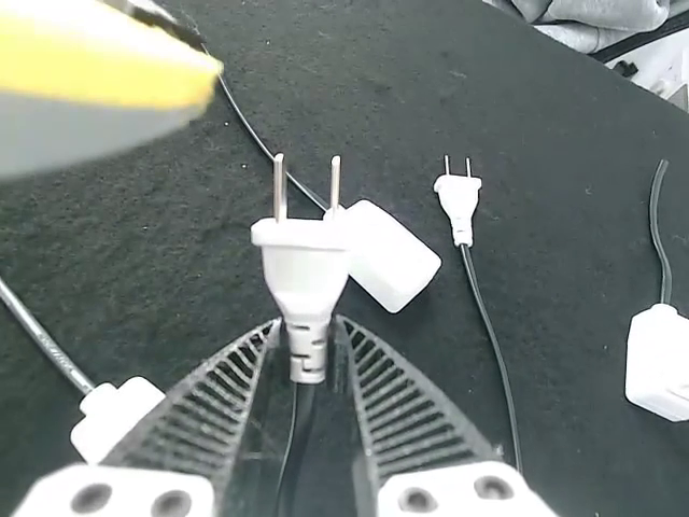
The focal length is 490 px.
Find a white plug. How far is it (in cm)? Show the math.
Pixel: (657, 382)
Opposite edges: (657, 304), (657, 414)
Apparent size = 414 - 304 = 110 px
Real size ≈ 5.4 cm
Distance from the camera = focal length × real size / apparent size = 490 × 5.4 / 110 = 24.1 cm
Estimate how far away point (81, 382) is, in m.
0.176
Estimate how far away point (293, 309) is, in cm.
11.6
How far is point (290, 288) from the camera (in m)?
0.112
